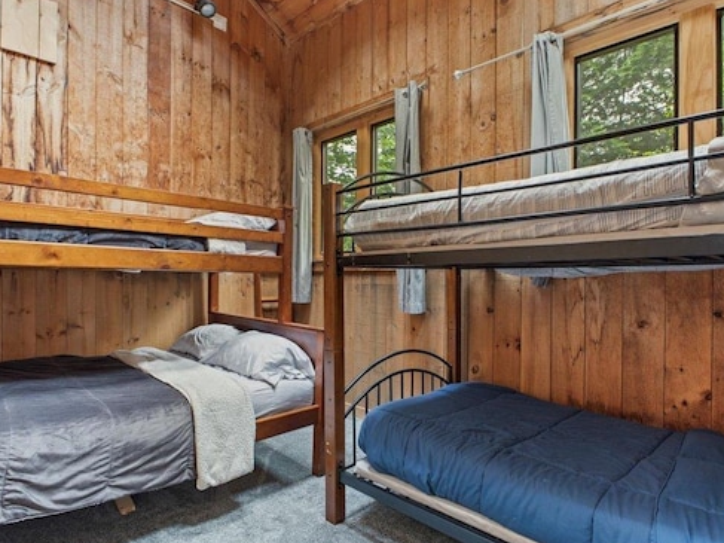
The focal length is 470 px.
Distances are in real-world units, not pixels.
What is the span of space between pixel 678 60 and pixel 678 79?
0.29 ft

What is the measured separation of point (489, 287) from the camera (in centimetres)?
272

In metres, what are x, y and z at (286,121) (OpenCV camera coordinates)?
(-0.68, -1.32, 4.18)

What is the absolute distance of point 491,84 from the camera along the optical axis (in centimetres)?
276

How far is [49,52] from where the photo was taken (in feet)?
9.60

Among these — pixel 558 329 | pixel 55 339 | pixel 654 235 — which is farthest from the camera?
pixel 55 339

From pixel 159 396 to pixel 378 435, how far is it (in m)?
0.95

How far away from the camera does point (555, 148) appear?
137cm

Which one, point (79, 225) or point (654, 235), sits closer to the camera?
point (654, 235)

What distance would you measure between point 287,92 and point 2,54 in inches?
80.9

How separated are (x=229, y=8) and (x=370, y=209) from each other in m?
2.90

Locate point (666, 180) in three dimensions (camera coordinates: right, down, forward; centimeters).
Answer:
(76, -23, 122)

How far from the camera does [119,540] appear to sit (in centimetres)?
180

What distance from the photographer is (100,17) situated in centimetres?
315

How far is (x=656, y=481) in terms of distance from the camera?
141cm

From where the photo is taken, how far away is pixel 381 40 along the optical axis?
3370 millimetres

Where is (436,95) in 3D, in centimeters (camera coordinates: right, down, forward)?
(46, -110, 303)

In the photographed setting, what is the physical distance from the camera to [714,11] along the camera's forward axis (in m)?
2.10

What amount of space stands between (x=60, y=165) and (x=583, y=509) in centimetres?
332

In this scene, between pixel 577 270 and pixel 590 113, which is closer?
pixel 577 270

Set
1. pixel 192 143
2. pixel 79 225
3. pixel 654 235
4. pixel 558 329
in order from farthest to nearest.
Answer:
pixel 192 143 > pixel 558 329 > pixel 79 225 > pixel 654 235

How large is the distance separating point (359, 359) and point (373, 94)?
6.31 ft

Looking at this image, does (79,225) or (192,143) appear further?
(192,143)
